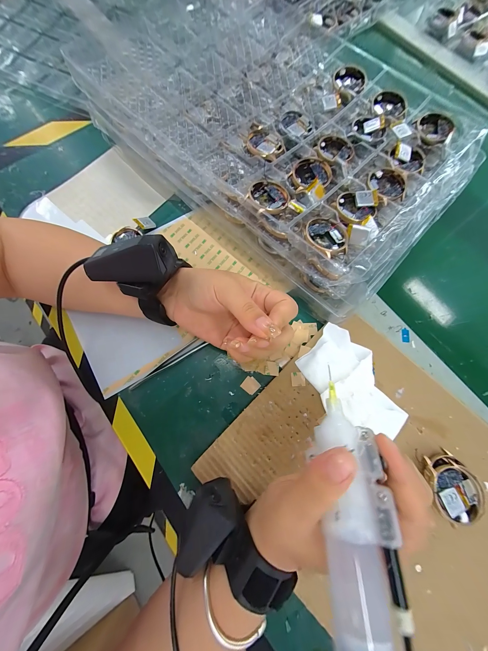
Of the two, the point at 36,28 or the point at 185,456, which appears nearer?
the point at 185,456

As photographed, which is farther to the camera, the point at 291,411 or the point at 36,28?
the point at 36,28

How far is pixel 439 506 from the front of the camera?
0.194 metres

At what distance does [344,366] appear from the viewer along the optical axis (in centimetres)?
24.0

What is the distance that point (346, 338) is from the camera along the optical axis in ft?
0.811

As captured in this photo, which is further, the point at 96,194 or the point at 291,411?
the point at 96,194

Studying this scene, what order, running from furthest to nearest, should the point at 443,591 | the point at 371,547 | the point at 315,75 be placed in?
the point at 315,75
the point at 443,591
the point at 371,547

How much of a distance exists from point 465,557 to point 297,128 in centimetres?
49.6

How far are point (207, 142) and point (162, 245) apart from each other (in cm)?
19.1

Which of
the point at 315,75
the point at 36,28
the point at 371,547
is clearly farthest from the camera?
the point at 36,28

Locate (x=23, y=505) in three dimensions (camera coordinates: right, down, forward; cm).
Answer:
(-14.6, 11.9, 14.6)

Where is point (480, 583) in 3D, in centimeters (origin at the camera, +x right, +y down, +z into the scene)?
(21.7, 23.6, 20.2)

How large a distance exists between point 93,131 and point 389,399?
0.556 meters

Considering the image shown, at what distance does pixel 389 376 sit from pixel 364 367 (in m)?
0.037

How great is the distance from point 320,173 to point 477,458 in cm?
35.1

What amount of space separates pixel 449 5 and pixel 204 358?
2.530 feet

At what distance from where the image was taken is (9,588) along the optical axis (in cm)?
12.9

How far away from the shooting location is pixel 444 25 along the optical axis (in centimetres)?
39.2

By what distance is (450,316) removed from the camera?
11.13 inches

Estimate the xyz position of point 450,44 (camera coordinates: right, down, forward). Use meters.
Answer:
(0.384, -0.524, 0.411)

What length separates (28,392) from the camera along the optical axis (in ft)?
0.606

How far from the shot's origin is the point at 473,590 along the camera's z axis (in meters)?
0.202

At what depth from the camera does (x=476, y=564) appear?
0.677 feet
